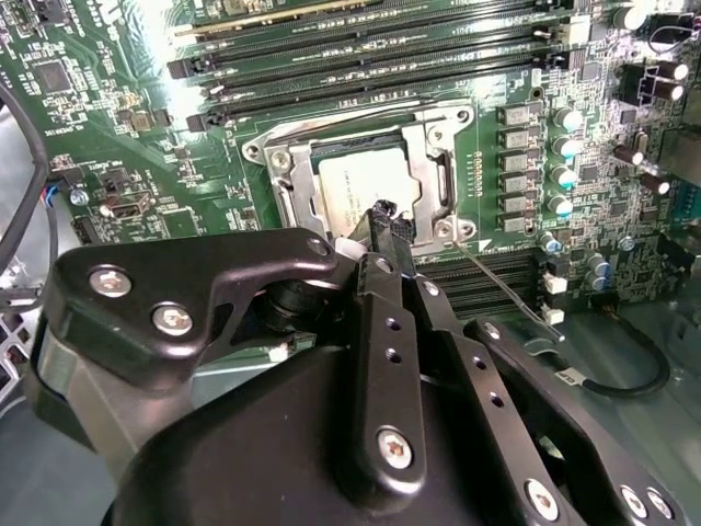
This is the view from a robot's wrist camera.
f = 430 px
> When you look at this picture and think about how far things are from the camera, which would you say is nearer, the surface at (620, 285) or the green motherboard @ (110, 133)?
A) the green motherboard @ (110, 133)
B) the surface at (620, 285)
A
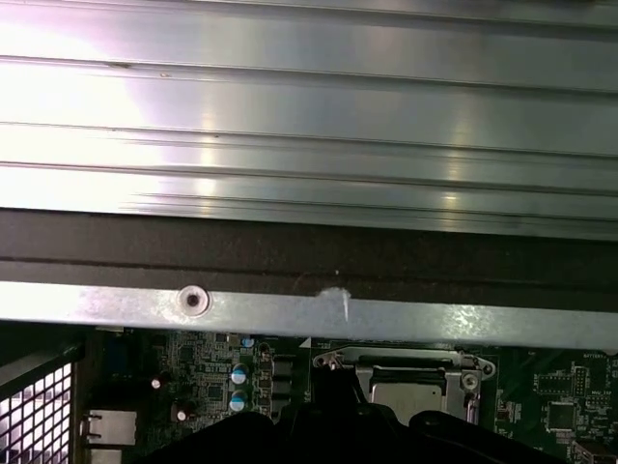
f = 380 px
> When you look at this picture and think about how far things are from the camera, which would you say is nearer, the surface at (415, 153) or the surface at (481, 284)?
A) the surface at (415, 153)
B) the surface at (481, 284)
B
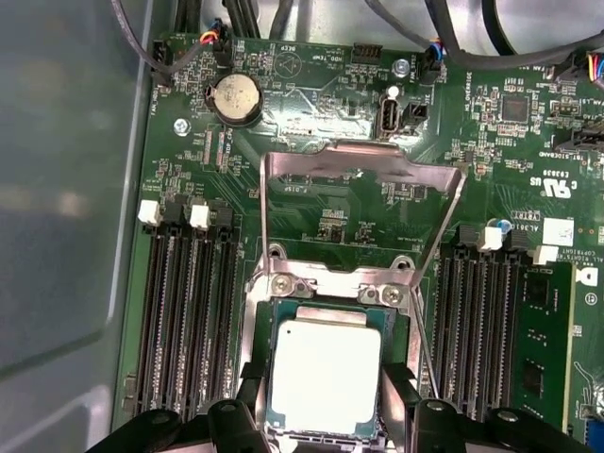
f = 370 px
> When you look at this picture and think about how far things are from the camera, which would you say is nearer, the cpu cover @ (363, 162) or the coin battery @ (236, 97)?
A) the cpu cover
B) the coin battery
A
